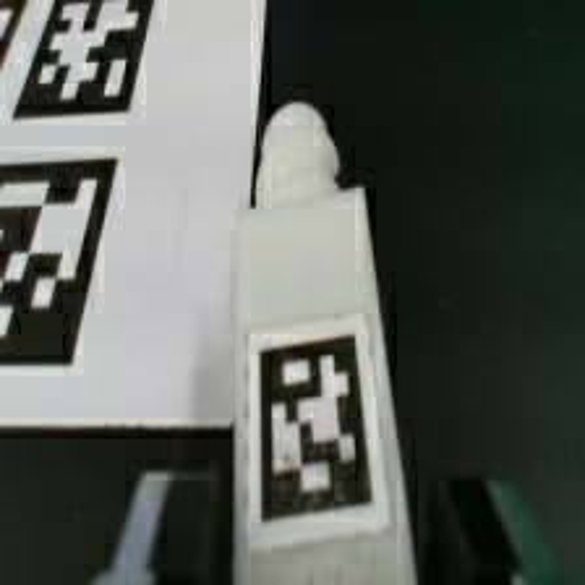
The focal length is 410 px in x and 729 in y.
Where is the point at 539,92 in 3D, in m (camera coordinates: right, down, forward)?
(0.084, -0.038, 0.144)

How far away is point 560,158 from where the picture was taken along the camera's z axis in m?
0.133

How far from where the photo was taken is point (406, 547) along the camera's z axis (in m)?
0.069

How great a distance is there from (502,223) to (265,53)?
9.3 centimetres

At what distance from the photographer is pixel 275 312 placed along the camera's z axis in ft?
0.280

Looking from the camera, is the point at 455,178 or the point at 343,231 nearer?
the point at 343,231

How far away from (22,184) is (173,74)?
58 millimetres

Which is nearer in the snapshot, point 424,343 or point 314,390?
point 314,390

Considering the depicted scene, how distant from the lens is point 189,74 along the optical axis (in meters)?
0.160

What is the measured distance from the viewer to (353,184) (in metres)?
0.136

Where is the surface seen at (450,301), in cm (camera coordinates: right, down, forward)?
(4.4, 0.2, 11.8)

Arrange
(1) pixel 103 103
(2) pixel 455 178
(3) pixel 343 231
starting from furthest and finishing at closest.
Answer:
(1) pixel 103 103 → (2) pixel 455 178 → (3) pixel 343 231

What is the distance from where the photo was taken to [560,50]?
0.150m

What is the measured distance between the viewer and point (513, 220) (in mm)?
126

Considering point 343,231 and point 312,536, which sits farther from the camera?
point 343,231

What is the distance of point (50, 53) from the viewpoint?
0.171m

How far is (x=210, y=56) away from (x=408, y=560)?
0.133 m

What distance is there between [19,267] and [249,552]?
10.8 centimetres

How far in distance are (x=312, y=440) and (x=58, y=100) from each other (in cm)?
14.0

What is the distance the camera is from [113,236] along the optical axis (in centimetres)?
13.5

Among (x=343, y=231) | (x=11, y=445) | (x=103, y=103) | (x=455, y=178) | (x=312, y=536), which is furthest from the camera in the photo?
(x=103, y=103)

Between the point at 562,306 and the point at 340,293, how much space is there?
71 mm

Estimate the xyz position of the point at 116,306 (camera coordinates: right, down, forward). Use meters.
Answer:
(-0.055, 0.003, 0.126)
